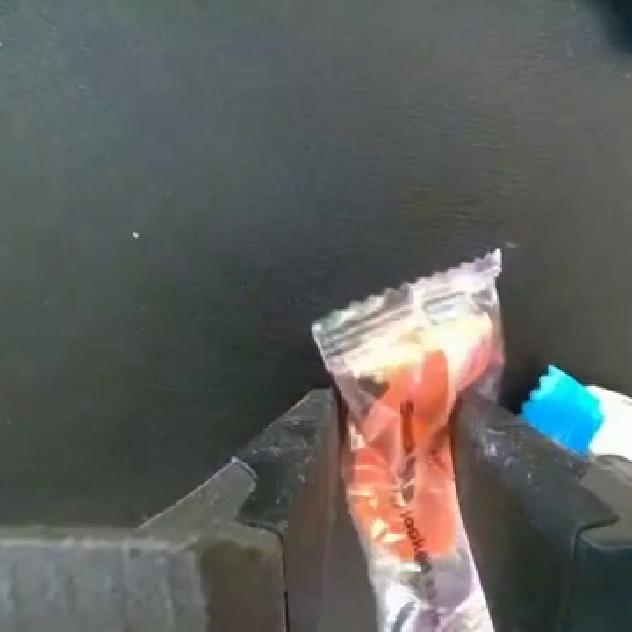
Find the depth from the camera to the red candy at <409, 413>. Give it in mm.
Approximately 100 mm.
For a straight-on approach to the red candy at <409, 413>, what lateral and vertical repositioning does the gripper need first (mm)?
1 mm right, 6 mm up.
